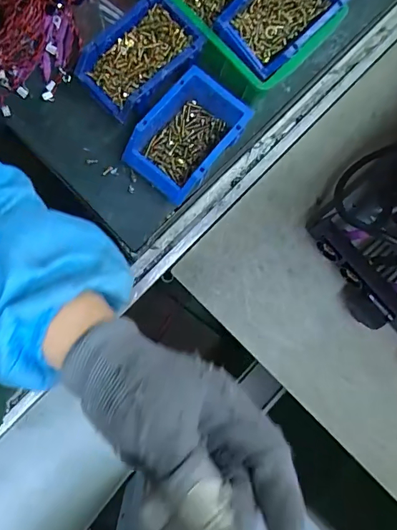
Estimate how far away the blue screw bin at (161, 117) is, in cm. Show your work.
Edge pixels: (222, 86), (143, 178)
Real size ≈ 17.1 cm
Apparent size = √((222 − 143)² + (178 − 86)²) = 121 px
Focal length ≈ 410 px
Distance from the camera = focal length × real size / apparent size = 410 × 17.1 / 121 = 57.9 cm
